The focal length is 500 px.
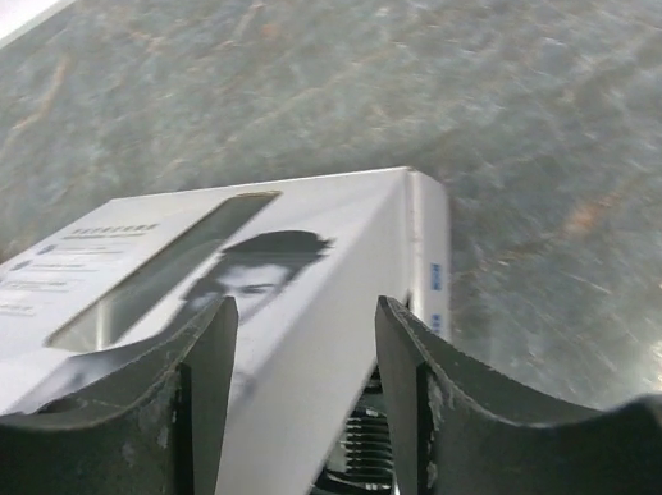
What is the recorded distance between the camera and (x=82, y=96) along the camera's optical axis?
53.3 centimetres

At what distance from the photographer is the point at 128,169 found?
1.604ft

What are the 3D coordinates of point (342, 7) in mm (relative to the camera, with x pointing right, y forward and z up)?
(9, 379, 184)

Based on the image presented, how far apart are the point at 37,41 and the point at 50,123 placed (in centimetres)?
11.4

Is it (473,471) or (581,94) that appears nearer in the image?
(473,471)

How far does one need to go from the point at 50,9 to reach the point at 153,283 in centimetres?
51.8

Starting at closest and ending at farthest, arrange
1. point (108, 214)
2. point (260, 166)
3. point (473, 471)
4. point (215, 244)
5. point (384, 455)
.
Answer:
point (473, 471) → point (215, 244) → point (384, 455) → point (108, 214) → point (260, 166)

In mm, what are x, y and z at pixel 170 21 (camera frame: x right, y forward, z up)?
(-154, 471, 219)

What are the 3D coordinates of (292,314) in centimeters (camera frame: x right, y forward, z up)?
(-1.4, 18.5, -2.5)

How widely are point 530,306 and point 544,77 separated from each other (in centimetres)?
13.9

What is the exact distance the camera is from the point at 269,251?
23.7cm

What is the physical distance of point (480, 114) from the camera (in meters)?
0.324

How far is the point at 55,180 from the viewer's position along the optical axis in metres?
0.549

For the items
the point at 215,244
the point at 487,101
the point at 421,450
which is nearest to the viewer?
the point at 421,450

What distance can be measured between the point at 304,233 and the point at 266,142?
0.183 meters

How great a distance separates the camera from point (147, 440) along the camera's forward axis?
0.068 m

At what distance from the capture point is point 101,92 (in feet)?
1.696

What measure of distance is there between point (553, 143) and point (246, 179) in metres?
0.233

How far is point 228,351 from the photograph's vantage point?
0.132m

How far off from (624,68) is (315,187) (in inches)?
7.41

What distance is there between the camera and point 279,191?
0.313 m

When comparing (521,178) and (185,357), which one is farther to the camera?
(521,178)

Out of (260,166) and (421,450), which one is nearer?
(421,450)
